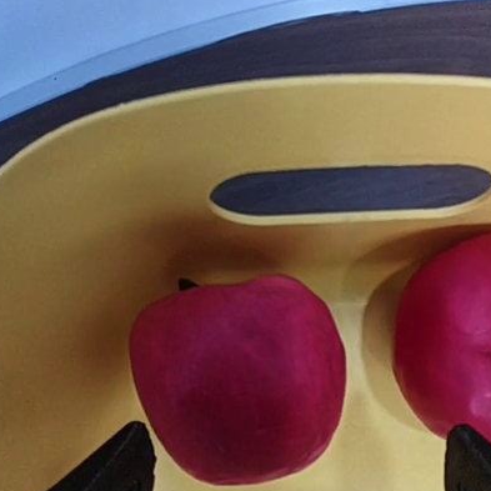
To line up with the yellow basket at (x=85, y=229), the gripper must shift left.
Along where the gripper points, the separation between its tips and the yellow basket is 35 millimetres.
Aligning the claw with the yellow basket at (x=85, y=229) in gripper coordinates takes 60 millimetres to the left and 43 millimetres up.
